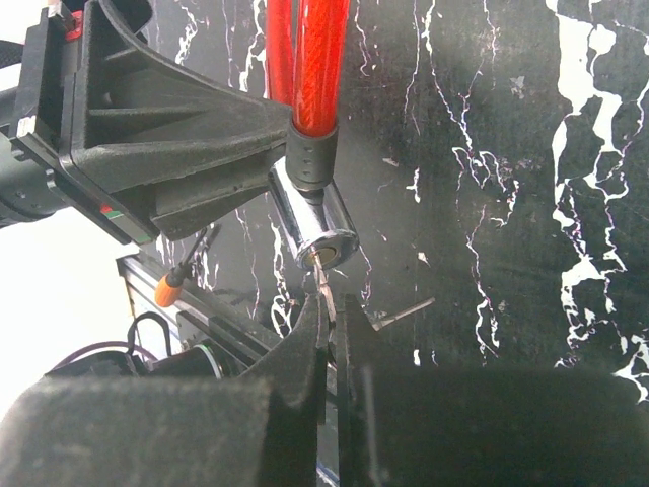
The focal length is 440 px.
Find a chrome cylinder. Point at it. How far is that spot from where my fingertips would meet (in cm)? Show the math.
Where the fingertips would meet: at (318, 300), depth ≈ 14.9 cm
Chrome cylinder: at (314, 217), depth ≈ 15.5 cm
Ahead = object depth − fingertip depth = 15.5 − 14.9 = 0.6 cm
Right of the fingertips ≈ -0.2 cm
Down from the fingertips ≈ -2.8 cm
Straight-line distance = √(ahead² + right² + down²) = √(0.6² + (-0.2)² + (-2.8)²) = 2.9 cm
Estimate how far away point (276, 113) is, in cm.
17.2
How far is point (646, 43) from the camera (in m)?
0.130
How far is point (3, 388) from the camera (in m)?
0.595
